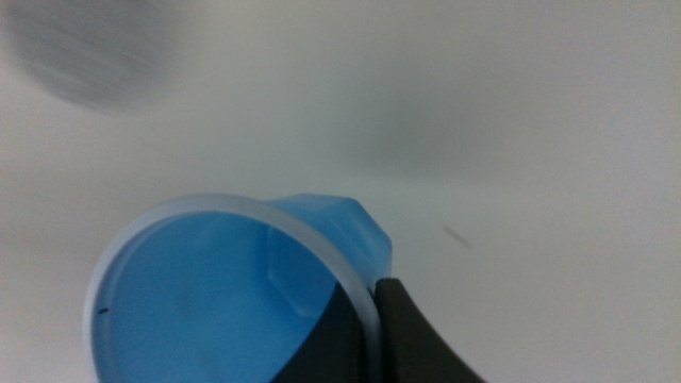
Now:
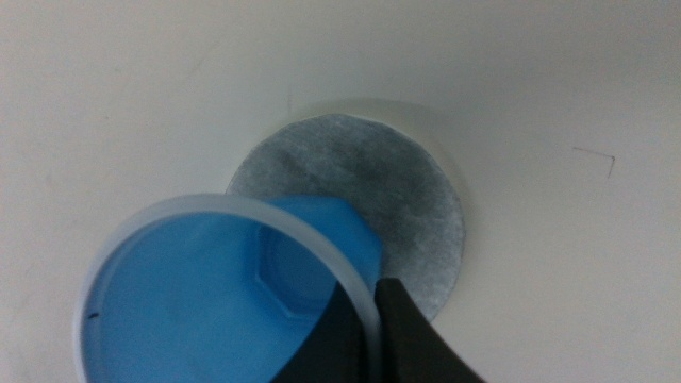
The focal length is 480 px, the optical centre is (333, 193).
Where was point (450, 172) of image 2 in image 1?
out of view
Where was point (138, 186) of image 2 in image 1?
out of view
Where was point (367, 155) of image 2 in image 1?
out of view
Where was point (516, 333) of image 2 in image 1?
[263, 83]
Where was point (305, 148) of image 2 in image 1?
out of view
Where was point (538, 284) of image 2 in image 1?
[275, 43]
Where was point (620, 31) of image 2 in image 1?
out of view
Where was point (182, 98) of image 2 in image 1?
out of view
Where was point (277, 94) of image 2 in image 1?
out of view
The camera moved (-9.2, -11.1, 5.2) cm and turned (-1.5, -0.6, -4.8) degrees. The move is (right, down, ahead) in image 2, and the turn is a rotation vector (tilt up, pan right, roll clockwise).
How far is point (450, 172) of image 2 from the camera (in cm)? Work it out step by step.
In image 1: out of view, so can't triangulate
Depth by eye ≈ 17.1 cm
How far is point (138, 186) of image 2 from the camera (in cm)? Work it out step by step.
In image 1: out of view, so can't triangulate
Depth by eye ≈ 18.4 cm
